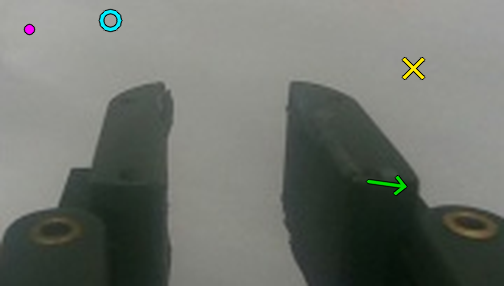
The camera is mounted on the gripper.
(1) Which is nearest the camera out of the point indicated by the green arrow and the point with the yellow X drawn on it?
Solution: the point indicated by the green arrow
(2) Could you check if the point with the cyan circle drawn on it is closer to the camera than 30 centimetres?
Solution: yep
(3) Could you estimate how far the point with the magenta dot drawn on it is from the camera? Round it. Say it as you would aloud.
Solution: eighteen centimetres
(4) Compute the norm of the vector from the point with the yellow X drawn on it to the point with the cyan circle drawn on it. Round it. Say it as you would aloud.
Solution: nine centimetres
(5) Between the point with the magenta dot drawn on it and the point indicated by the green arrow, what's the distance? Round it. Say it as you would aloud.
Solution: fourteen centimetres
